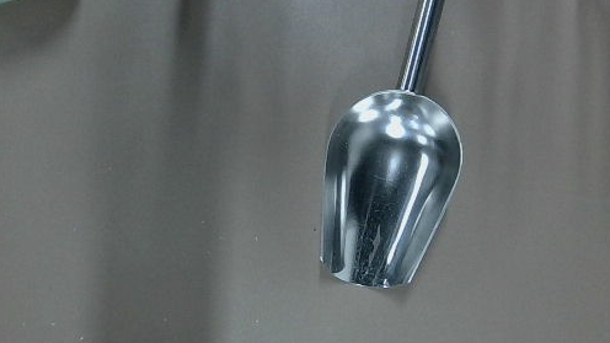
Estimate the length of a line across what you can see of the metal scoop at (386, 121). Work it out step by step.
Actual size ≈ 8.2 cm
Edges: (340, 118), (454, 127)
Apparent size = √((454 − 340)² + (127 − 118)²) = 114 px
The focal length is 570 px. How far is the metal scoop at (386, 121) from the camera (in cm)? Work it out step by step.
Depth = focal length × actual size / apparent size = 570 × 8.2 / 114 = 41.0 cm
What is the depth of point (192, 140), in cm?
44.6
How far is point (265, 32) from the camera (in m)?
0.452
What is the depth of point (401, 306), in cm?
44.5
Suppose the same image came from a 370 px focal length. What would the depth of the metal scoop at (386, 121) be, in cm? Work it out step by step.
Depth = focal length × actual size / apparent size = 370 × 8.2 / 114 = 26.6 cm
